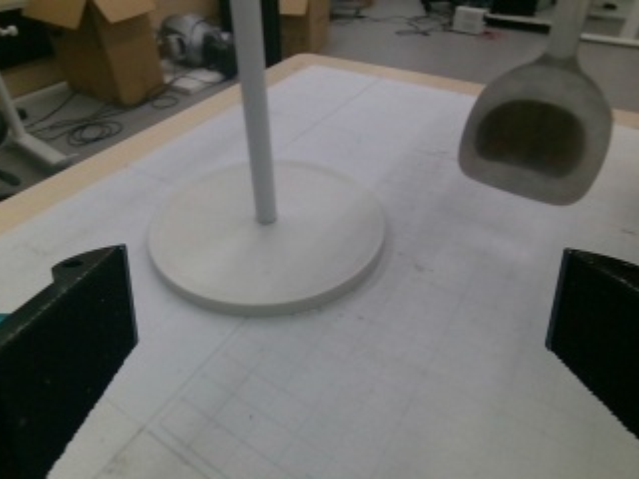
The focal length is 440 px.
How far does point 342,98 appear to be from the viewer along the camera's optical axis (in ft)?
2.061

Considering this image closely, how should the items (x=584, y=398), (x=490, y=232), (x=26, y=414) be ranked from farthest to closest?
(x=490, y=232) → (x=584, y=398) → (x=26, y=414)

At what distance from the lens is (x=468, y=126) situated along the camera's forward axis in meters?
0.303

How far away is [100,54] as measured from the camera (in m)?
1.940

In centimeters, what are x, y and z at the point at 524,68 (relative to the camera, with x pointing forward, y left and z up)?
(27.2, -12.6, 10.5)

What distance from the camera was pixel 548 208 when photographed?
0.423 meters

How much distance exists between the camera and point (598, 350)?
70mm

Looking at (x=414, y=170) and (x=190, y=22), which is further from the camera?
(x=190, y=22)

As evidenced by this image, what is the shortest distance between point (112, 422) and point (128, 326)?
0.205 metres

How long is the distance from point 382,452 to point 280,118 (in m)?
0.445

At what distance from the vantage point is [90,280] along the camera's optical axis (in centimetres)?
7.4

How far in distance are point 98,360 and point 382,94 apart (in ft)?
2.052

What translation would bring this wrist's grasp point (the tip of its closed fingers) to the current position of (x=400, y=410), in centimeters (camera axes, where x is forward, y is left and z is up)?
(14.8, -4.4, -9.5)

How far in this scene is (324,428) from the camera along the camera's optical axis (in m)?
0.252

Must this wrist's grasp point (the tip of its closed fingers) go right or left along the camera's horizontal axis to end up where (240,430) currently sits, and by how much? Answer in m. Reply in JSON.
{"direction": "left", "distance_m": 0.050}

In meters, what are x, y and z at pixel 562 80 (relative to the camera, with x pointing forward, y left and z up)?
(0.263, -0.144, 0.094)

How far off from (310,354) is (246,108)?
182 mm

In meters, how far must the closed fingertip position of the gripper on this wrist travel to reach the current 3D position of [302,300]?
0.204

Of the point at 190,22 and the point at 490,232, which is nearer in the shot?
the point at 490,232

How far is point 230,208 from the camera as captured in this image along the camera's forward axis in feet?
1.307

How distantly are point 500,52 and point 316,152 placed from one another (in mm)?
2649

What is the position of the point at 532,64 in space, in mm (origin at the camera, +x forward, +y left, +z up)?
(271, -130, 107)

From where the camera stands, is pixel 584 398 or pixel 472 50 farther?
pixel 472 50

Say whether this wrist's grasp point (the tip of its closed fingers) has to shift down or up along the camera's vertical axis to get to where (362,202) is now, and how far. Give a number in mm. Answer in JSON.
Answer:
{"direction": "up", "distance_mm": 42}

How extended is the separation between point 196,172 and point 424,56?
2504 mm

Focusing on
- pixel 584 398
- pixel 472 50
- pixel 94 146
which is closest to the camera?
pixel 584 398

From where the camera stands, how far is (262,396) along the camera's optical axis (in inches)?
10.50
